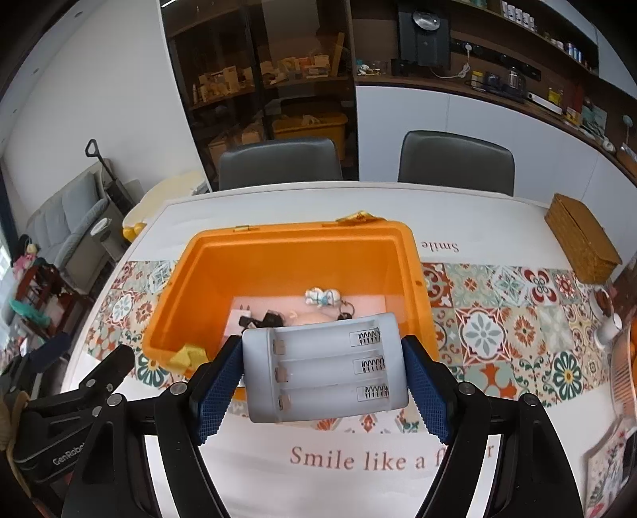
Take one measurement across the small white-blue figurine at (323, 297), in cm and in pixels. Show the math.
Actual span ~ 5.5 cm
Edges: (304, 297), (340, 297)
Apparent span = 340 - 304 = 36 px
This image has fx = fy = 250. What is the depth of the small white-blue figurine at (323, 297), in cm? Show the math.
Distance from the camera = focal length * actual span / apparent span = 250 * 5.5 / 36 = 38.2 cm
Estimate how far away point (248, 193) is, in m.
0.67
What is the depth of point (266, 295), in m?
0.40
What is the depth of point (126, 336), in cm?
38.3
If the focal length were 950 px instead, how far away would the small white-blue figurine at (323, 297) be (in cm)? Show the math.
Distance from the camera = focal length * actual span / apparent span = 950 * 5.5 / 36 = 145.1 cm
